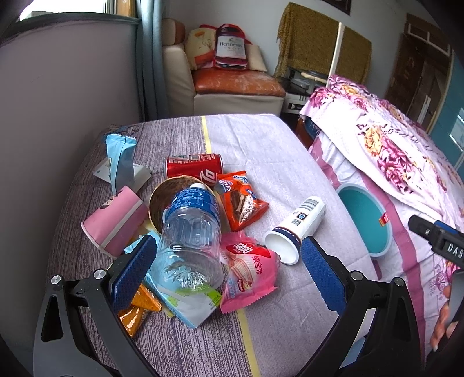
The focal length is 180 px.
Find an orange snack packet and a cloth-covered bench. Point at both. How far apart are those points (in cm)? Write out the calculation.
Orange snack packet: at (242, 203), depth ≈ 26.8 cm
Cloth-covered bench: at (261, 151), depth ≈ 40.4 cm
Offset in the image plane ≈ 12.3 cm
Depth offset = 40.4 - 26.8 = 13.6 cm
Total distance = √(offset in the image plane² + depth offset²) = √(12.3² + 13.6²) = 18.3 cm
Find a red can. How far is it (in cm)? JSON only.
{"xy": [193, 170], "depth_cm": 27.9}
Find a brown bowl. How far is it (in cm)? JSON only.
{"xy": [161, 200], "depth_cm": 25.4}
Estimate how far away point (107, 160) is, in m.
0.318
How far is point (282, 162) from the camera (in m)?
0.380
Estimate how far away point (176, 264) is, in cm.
14.5
